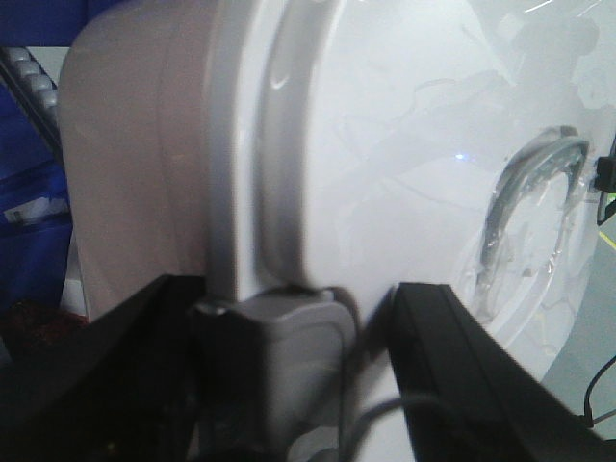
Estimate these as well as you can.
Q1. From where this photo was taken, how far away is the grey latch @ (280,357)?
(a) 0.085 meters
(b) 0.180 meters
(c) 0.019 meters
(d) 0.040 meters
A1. a

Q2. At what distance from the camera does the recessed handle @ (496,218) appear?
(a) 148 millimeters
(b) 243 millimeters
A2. a

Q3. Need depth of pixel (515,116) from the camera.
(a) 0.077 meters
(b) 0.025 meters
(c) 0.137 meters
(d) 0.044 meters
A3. c

